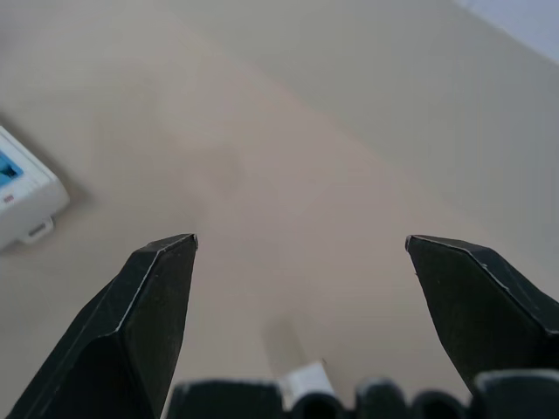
camera range to the surface at (x=127, y=298):
0.064 m
nearest to cam (the surface at (x=551, y=316)|the surface at (x=300, y=355)):
the surface at (x=551, y=316)
the surface at (x=167, y=276) camera depth:
0.077 m
estimated depth of the surface at (x=493, y=289):
0.067 m
the surface at (x=487, y=288) camera depth:
0.069 m
the surface at (x=464, y=294) distance from lens:
0.076 m
the surface at (x=493, y=289) distance from the surface at (x=167, y=276):
0.068 m
